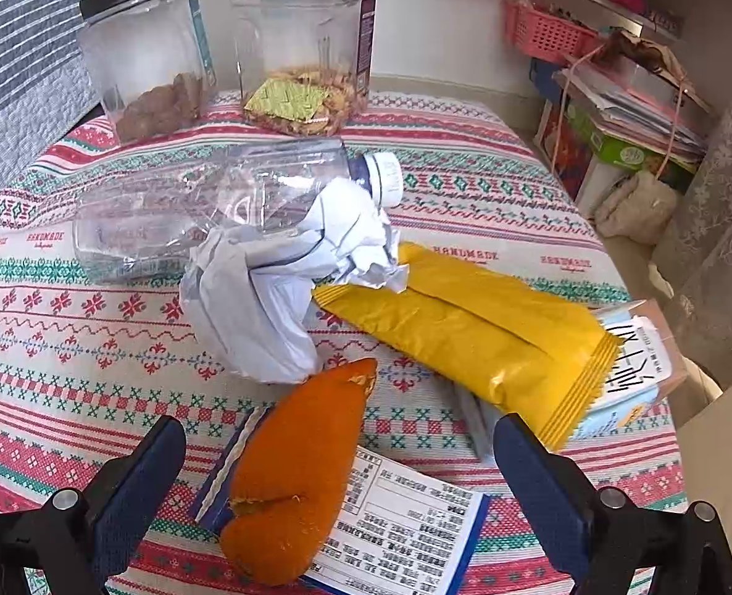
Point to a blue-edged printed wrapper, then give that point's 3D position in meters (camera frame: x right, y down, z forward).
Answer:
(403, 553), at (0.014, 0.087, 0.108)

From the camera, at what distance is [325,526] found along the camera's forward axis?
0.10 m

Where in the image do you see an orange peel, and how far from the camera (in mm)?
[302,476], 108 mm

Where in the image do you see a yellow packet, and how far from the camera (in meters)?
(484, 337), 0.135 meters

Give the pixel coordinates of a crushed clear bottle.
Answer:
(194, 208)

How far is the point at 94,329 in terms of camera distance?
16.8 cm

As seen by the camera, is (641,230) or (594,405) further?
(641,230)

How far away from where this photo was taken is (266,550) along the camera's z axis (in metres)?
0.09

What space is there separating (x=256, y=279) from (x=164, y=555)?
11.6 cm

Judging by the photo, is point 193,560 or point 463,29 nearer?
point 193,560

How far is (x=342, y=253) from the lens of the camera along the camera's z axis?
122 millimetres

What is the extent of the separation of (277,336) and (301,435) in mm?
35

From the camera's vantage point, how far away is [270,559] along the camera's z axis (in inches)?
3.59

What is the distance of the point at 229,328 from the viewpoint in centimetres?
12.0

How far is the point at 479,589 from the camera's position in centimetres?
11.1

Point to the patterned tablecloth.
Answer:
(2, 405)

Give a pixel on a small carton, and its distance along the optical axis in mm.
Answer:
(632,374), 137 mm

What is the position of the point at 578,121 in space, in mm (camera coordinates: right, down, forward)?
(422, -347, 607)

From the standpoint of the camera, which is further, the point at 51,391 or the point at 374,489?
the point at 51,391

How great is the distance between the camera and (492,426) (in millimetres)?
128

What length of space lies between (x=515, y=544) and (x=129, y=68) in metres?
0.40

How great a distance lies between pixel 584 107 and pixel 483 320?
61.3 centimetres

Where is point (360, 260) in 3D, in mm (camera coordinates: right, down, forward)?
(-2, -13, 131)
